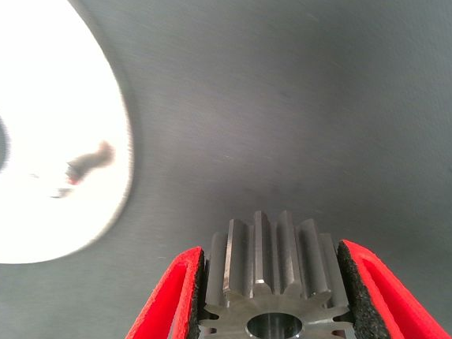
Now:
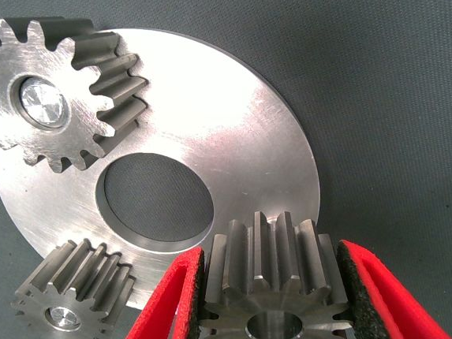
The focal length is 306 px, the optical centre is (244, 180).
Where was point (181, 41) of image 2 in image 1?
out of view
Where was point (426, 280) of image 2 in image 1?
[302, 196]
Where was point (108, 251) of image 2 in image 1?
out of view
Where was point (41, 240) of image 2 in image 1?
out of view
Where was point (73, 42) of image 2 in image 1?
out of view
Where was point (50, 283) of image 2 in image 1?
out of view
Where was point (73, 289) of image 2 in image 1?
out of view
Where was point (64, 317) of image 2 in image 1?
out of view
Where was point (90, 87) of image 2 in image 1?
out of view
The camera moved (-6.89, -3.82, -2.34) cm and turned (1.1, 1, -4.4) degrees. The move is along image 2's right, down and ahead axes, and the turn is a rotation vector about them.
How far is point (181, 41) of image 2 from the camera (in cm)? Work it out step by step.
Same point in image 1: out of view, so can't triangulate
Depth by eye ~ 9.6 cm
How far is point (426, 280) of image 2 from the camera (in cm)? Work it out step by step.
Same point in image 1: (302, 196)
Lens distortion: small
With the camera's turn undone = (302, 196) rotated by (-1.1, -1, 4.4) degrees = (295, 206)
Disparity in x = 295 - 426 = -131 px
Pixels from centre = 295 - 244 = 51 px
Depth = (focal length * move right - pixels from centre * move ahead) / disparity = (306 * (-6.89) - 51 * (-2.34)) / (-131) = (-2108.34 - (-119.34)) / (-131) = -1989 / (-131) = 15.2 cm
